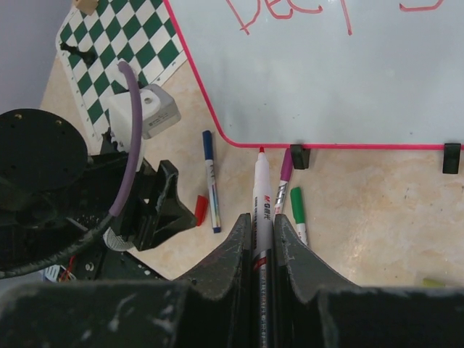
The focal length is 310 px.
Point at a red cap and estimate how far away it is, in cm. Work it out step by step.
Position in the image: (203, 201)
Edge pixels: (197, 225), (203, 196)
Span in pixels = √((203 - 197)² + (225 - 196)²) = 30 px
Physical span ≈ 4.0 cm
Distance = focal length · physical span / span in pixels = 310 · 4.0 / 30 = 41.3 cm
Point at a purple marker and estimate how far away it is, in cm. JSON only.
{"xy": [286, 166], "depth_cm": 37.3}
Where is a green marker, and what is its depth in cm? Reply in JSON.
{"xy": [294, 193], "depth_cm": 36.4}
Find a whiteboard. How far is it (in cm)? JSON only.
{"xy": [384, 74], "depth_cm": 26.6}
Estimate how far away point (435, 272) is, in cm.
29.9
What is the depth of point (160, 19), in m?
0.516
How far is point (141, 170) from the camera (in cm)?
28.7
